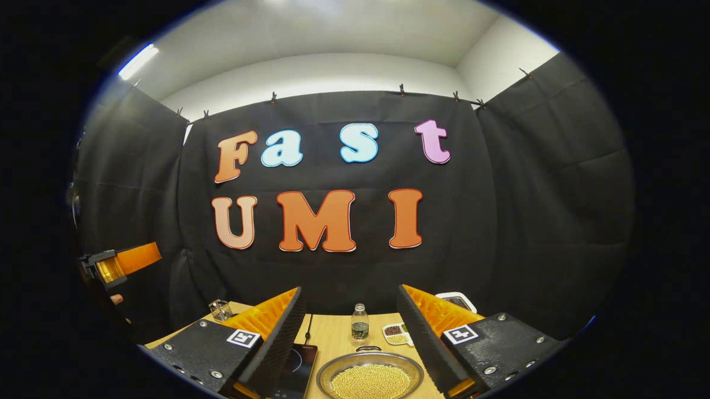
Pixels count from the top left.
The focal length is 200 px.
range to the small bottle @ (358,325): 0.46 m
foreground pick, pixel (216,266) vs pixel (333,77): pixel (216,266)
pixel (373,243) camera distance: 0.80 m
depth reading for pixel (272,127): 0.89 m
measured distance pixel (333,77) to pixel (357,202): 1.05 m
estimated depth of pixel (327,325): 0.62 m
